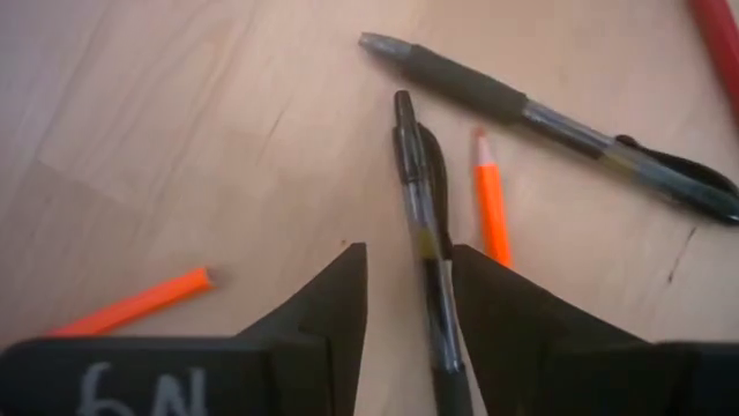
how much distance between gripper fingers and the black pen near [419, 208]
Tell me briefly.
The black pen near [419, 208] sits 2.1 cm from the gripper's fingertips.

